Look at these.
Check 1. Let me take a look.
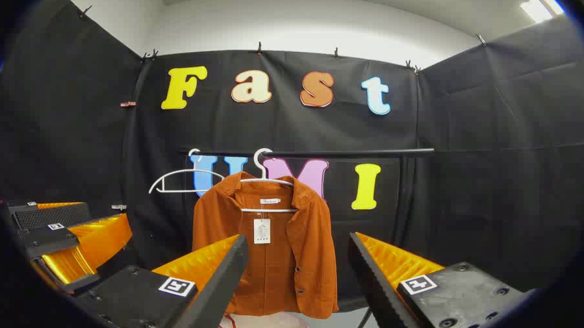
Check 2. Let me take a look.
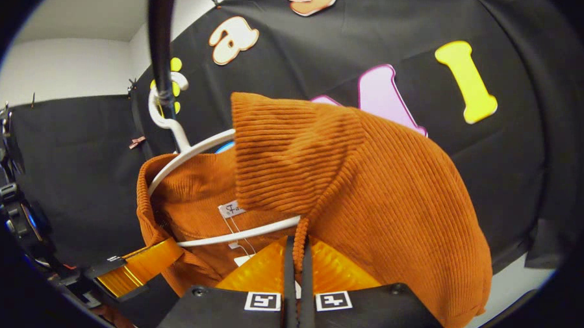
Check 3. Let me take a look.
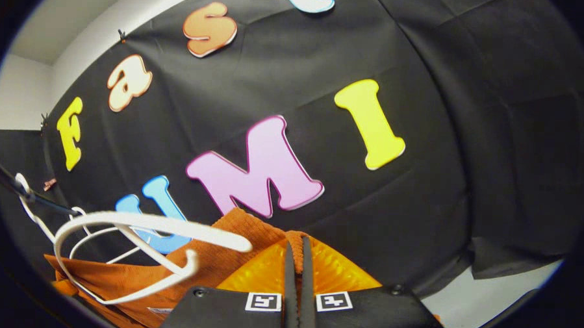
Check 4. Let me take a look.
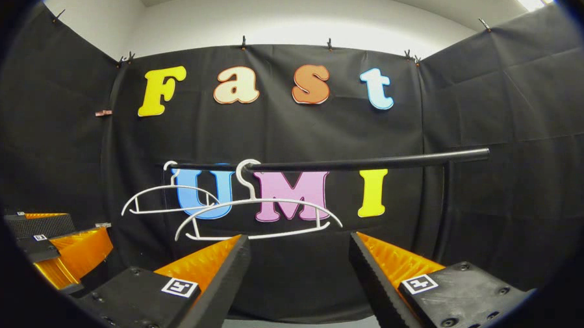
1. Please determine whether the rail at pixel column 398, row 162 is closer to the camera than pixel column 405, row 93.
Yes.
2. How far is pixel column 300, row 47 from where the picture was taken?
From the lens, pixel column 300, row 47 is about 1.006 m away.
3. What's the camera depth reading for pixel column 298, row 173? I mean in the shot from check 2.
In camera coordinates, pixel column 298, row 173 has a depth of 0.118 m.
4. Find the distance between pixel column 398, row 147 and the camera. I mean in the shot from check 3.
Relative to the camera, pixel column 398, row 147 sits at a depth of 0.578 m.
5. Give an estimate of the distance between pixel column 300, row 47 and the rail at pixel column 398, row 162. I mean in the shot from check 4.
The real-world distance between pixel column 300, row 47 and the rail at pixel column 398, row 162 is approximately 1.048 m.
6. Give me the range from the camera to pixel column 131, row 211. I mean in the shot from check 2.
The distance from the camera to pixel column 131, row 211 is 0.951 m.
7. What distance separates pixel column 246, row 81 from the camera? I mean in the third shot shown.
The distance between the lens and pixel column 246, row 81 is 0.564 m.
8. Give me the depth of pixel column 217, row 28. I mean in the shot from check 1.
Looking through the camera, pixel column 217, row 28 is about 1.368 m away.
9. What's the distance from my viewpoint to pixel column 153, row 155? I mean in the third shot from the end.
The distance from the camera to pixel column 153, row 155 is 0.939 m.
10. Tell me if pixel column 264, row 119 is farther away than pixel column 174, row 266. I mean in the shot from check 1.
Yes.
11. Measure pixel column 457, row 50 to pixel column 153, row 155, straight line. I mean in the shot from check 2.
Pixel column 457, row 50 and pixel column 153, row 155 sit about 1.431 m from each other.
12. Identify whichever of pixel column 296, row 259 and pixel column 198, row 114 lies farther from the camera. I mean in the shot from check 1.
Of pixel column 296, row 259 and pixel column 198, row 114, the more remote from the camera is pixel column 198, row 114.
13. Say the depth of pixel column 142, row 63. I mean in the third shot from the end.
The camera is separated from pixel column 142, row 63 by 1.106 m.
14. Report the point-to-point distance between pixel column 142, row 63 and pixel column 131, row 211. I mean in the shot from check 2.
The vector from pixel column 142, row 63 to pixel column 131, row 211 has a length of 1.215 m.
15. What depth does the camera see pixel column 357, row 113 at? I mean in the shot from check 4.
Pixel column 357, row 113 appears at a camera distance of 1.008 m.
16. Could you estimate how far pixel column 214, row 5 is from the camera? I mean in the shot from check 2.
Along the camera's viewing axis, pixel column 214, row 5 is 0.686 m out.
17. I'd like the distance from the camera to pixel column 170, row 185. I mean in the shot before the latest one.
The depth of pixel column 170, row 185 is 0.571 m.
